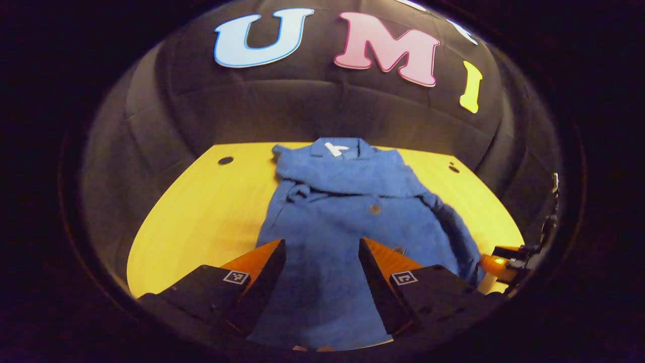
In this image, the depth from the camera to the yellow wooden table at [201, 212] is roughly 26.6cm.
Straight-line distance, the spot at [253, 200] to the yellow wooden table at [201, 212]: 12.5cm.
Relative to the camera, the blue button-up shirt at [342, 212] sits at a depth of 28.9cm.
